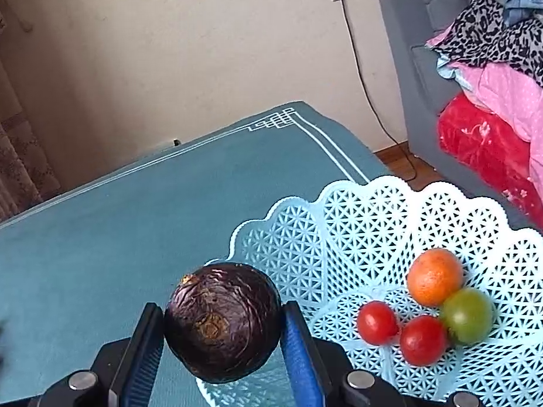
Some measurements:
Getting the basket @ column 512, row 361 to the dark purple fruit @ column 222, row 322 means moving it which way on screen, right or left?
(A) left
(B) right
A

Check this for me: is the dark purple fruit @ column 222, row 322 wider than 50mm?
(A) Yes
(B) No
B

